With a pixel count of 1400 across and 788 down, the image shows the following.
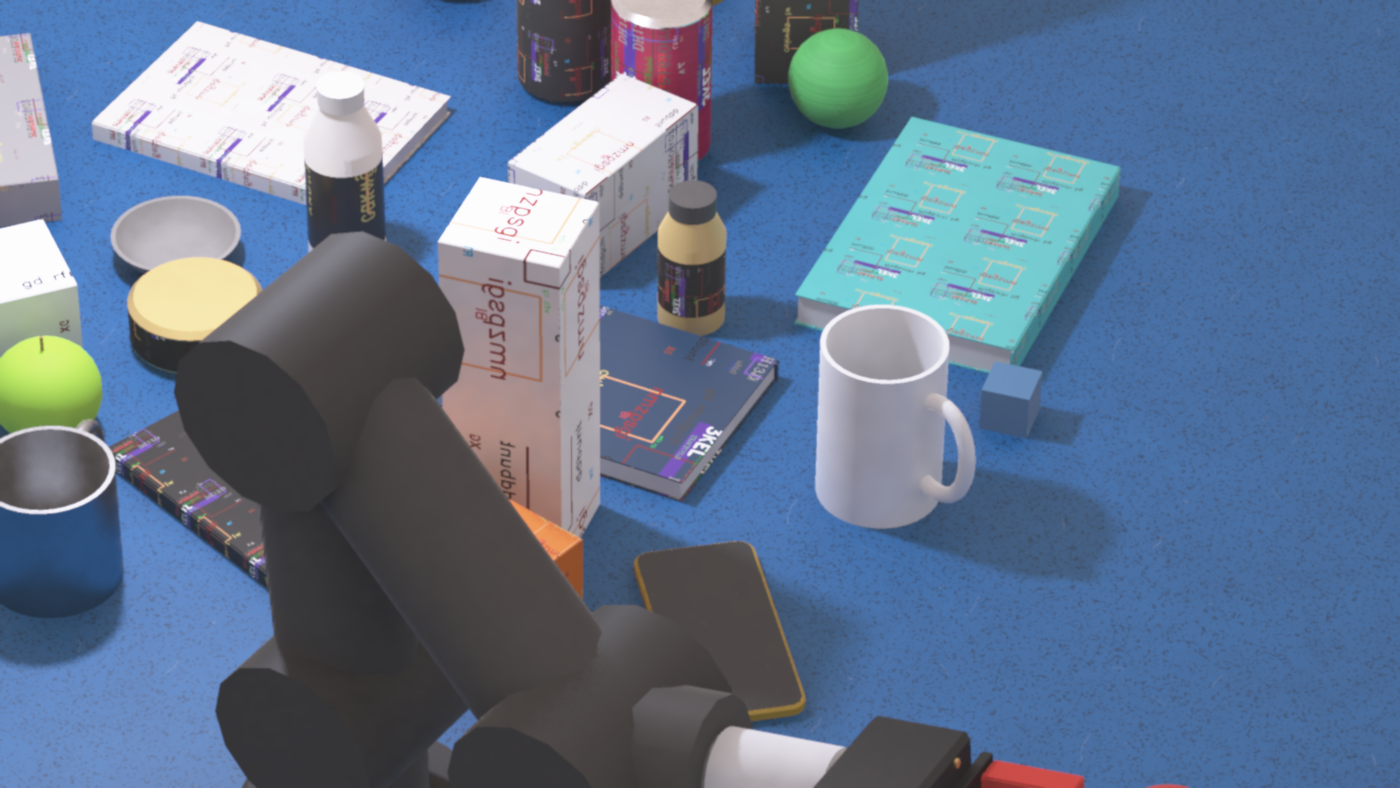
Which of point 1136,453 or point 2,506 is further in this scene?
point 1136,453

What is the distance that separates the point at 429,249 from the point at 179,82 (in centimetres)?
24.3

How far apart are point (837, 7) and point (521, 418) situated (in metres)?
0.54

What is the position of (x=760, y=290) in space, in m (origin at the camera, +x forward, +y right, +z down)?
(2.964, 0.039, -0.066)

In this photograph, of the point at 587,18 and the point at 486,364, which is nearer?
the point at 486,364

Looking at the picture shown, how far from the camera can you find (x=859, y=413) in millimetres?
2728

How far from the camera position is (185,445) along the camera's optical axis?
2814mm

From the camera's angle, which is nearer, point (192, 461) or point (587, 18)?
point (192, 461)

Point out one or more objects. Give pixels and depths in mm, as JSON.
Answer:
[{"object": "book", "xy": [964, 239], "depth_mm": 2970}, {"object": "cube", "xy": [1010, 399], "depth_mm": 2834}]

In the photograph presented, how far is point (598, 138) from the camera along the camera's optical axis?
2963 millimetres

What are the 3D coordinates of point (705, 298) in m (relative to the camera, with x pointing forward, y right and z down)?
(2.908, 0.003, -0.060)

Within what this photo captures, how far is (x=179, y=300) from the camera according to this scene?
2.89 meters

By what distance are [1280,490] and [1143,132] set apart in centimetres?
38.2

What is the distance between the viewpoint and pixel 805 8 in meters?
3.11

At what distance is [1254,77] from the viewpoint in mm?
3161

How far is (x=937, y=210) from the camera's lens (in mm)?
2995

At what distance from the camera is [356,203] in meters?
2.94

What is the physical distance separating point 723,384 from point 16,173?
1.628 ft
